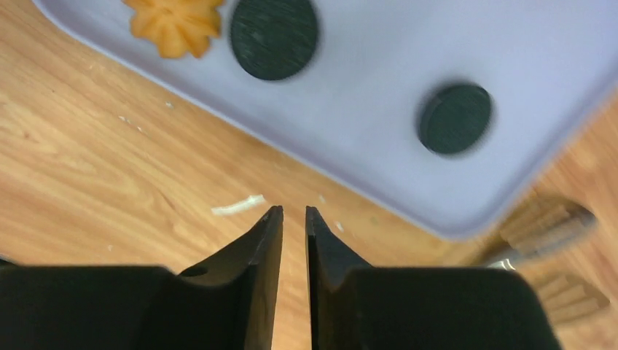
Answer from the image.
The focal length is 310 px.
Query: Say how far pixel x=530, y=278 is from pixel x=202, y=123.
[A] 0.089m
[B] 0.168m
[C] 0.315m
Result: C
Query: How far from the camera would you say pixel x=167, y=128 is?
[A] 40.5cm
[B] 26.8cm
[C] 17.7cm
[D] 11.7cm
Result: C
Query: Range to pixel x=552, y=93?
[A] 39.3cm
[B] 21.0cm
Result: B
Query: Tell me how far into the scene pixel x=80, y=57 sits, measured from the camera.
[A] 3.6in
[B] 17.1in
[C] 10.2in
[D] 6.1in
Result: D
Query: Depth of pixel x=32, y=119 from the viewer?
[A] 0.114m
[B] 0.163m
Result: B
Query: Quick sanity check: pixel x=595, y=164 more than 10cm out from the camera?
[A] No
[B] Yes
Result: B
